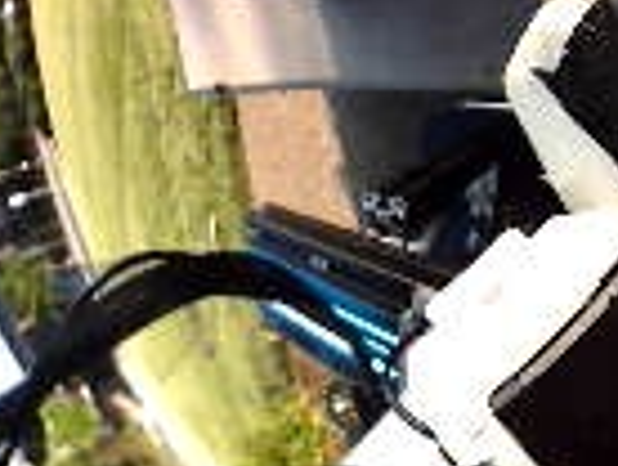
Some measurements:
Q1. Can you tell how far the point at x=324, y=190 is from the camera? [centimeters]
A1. about 135.6 centimeters

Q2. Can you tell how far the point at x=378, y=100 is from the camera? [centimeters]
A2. about 102.3 centimeters

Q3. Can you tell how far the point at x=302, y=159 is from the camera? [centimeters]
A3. about 137.6 centimeters

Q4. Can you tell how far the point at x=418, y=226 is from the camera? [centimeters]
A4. about 32.6 centimeters

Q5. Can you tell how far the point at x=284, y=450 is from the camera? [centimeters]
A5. about 179.3 centimeters

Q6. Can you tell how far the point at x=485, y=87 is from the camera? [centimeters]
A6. about 33.2 centimeters

